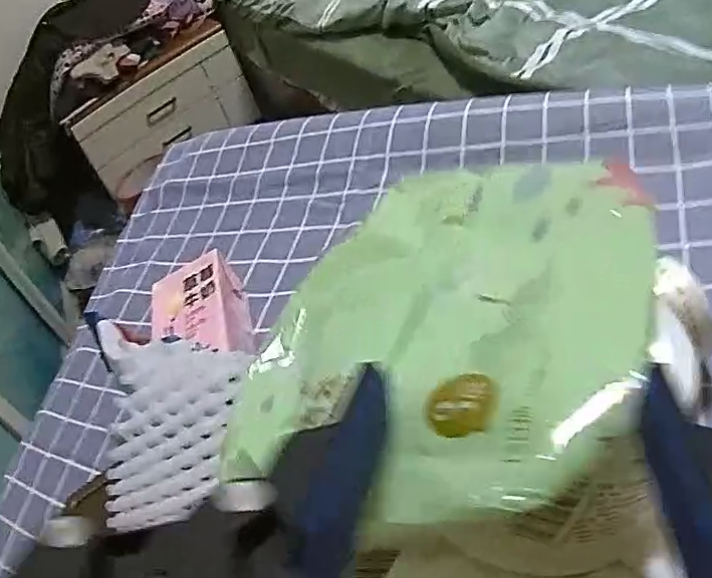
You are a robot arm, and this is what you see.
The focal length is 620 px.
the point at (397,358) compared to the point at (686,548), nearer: The point at (686,548)
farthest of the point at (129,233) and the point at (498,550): The point at (129,233)
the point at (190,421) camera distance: 23 cm
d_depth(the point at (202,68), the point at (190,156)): 132 cm
